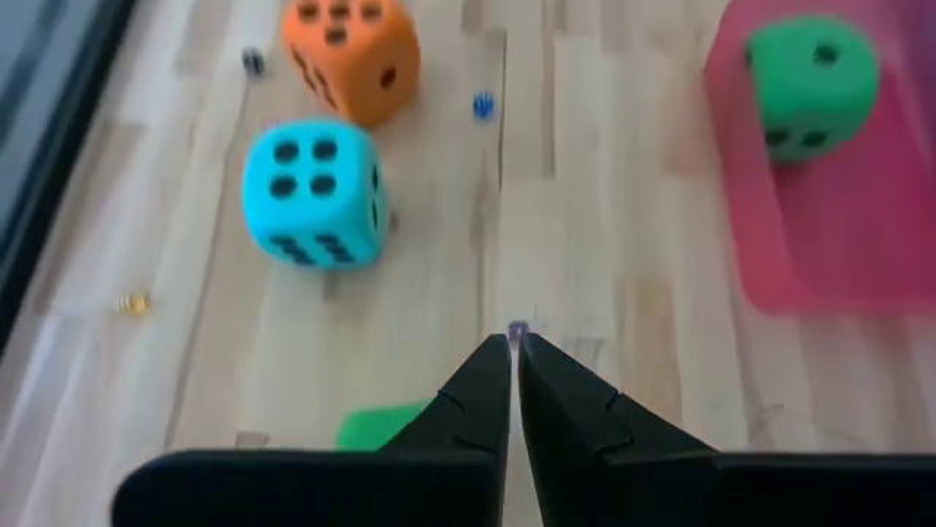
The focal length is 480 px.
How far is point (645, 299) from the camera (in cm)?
35.2
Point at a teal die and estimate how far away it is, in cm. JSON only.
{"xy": [312, 193], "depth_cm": 29.6}
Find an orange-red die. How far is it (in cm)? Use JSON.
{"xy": [351, 54], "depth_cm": 33.5}
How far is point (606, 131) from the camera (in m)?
0.401
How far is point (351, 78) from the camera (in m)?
0.347
